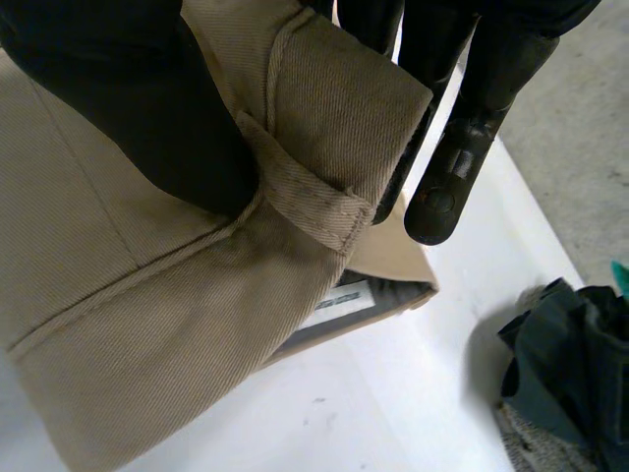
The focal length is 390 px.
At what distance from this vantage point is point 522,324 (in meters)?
0.268

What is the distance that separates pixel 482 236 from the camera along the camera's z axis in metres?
0.404

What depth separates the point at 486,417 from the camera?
0.280 meters

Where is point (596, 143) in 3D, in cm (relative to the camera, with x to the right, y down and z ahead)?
(41.4, -13.0, 55.7)

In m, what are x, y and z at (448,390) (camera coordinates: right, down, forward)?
(0.094, 0.109, 0.264)

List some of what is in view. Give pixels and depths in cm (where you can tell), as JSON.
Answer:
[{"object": "dark cloth", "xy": [565, 355], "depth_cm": 24.9}, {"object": "label", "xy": [344, 300]}]

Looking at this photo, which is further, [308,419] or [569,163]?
[569,163]

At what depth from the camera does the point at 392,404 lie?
22.5 cm

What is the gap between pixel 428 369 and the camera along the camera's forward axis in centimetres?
25.9

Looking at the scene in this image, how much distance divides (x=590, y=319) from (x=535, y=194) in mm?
412

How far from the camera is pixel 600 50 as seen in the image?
0.524m

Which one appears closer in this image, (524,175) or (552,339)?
(552,339)

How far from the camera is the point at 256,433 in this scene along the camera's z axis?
166mm

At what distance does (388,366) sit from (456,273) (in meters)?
0.136

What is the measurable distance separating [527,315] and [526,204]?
0.356m

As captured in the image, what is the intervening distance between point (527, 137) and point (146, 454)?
659mm

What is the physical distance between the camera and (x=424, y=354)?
26.2 centimetres

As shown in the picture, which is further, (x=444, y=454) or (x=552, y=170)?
(x=552, y=170)
